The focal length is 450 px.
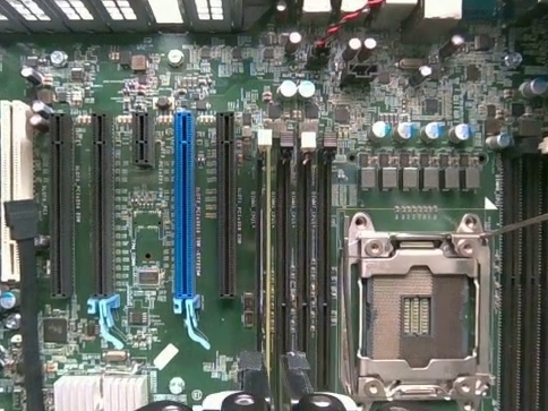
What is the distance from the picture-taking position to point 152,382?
219mm

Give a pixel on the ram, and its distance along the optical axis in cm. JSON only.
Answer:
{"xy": [274, 256], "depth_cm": 22.4}

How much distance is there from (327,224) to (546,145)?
0.356 feet

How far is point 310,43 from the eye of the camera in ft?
0.755

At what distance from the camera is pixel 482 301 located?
9.09 inches

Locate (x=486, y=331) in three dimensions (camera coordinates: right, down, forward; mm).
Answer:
(108, 64, 231)

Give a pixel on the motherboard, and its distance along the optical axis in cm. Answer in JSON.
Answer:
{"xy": [146, 324], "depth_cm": 21.9}

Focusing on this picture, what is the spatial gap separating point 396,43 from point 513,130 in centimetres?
7.5

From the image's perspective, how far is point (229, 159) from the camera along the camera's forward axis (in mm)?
220

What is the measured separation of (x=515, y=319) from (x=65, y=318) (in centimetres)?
22.9

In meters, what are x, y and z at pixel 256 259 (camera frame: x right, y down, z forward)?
(-0.009, 0.028, 0.224)

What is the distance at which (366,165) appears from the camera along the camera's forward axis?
0.756 ft

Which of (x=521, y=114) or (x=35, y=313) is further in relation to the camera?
(x=521, y=114)

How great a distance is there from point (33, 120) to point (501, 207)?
0.778 feet

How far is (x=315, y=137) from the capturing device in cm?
21.1

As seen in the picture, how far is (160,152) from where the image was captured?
22.4cm

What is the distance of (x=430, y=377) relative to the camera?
0.224m

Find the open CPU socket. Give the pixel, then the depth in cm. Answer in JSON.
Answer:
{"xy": [416, 308], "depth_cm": 22.8}

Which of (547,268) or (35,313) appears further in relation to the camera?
(547,268)
